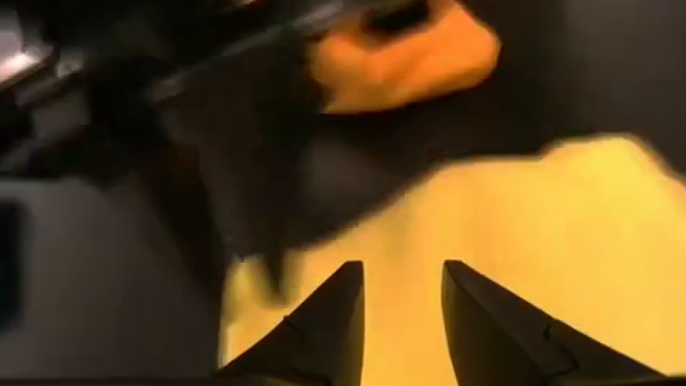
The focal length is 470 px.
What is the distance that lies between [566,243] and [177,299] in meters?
0.18

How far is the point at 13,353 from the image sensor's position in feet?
0.82

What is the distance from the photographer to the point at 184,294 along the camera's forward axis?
232 millimetres

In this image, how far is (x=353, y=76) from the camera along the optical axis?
0.721 feet

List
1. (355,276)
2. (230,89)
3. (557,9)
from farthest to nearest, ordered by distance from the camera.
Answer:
(557,9) > (230,89) > (355,276)

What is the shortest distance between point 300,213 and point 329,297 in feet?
0.50

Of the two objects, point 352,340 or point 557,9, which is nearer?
point 352,340

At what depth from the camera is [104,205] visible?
11.75 inches

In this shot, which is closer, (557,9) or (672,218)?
(672,218)

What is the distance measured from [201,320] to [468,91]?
6.95 inches

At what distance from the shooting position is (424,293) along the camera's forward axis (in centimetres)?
18.5

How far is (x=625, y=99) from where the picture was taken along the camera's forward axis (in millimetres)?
207

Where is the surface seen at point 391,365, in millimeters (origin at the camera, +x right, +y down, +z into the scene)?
(18, 65, 173)

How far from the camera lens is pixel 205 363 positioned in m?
0.20

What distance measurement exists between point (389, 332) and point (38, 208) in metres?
0.27

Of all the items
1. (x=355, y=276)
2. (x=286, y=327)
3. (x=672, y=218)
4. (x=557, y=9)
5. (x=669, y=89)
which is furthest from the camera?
(x=557, y=9)

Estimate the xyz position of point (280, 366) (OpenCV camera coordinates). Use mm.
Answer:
(-8, 23, 60)

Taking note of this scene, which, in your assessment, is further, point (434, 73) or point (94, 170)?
point (434, 73)

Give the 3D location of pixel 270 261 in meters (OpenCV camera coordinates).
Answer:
(-0.023, 0.022, 0.148)

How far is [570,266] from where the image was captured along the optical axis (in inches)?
6.73

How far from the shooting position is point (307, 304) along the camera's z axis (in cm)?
8.1

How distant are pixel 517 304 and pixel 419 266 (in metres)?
0.11
